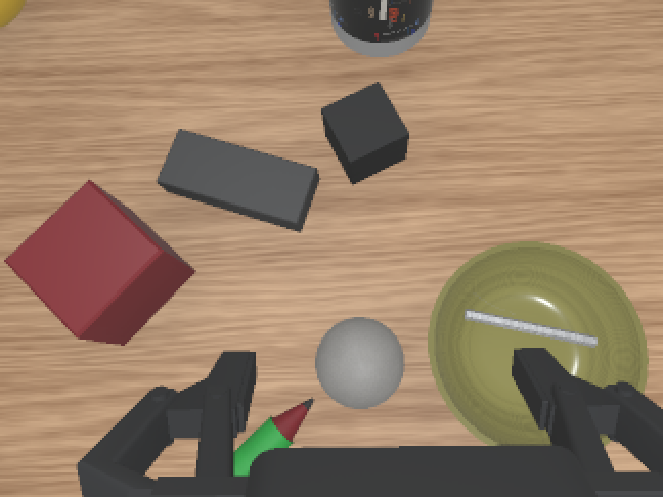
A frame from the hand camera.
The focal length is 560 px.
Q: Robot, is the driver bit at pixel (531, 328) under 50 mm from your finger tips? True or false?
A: False
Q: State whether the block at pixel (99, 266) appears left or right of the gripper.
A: left
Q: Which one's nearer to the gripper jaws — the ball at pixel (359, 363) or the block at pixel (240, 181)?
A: ball
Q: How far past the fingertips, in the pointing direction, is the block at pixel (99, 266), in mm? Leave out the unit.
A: 89
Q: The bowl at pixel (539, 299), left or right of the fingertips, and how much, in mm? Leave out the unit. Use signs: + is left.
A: -91
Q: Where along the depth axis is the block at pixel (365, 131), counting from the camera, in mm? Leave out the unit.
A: 290
